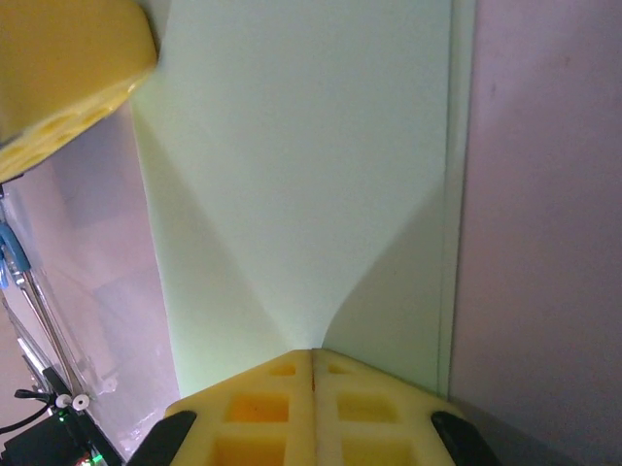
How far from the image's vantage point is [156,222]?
0.421ft

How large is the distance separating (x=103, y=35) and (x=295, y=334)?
0.268 ft

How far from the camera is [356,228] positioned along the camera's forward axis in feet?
0.235

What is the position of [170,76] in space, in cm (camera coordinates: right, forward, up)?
(-3.5, 9.5, 3.9)

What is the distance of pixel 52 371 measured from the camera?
1.516 feet

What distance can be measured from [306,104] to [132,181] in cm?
8.6

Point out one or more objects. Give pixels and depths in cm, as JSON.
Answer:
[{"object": "paper", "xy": [292, 175], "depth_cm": 7.8}]

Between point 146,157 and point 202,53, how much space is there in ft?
0.152

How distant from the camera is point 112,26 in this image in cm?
8.4

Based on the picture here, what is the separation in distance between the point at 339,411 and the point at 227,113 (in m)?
0.066

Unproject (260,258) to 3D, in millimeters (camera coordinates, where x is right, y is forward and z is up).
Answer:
(-12, 95, -6)

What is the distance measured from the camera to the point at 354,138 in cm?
6.5

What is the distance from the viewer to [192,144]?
0.098 meters

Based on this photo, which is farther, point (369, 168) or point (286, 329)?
point (286, 329)

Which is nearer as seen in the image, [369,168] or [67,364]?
[369,168]

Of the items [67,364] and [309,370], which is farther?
[67,364]

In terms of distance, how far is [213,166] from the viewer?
95mm

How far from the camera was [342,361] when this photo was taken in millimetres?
83
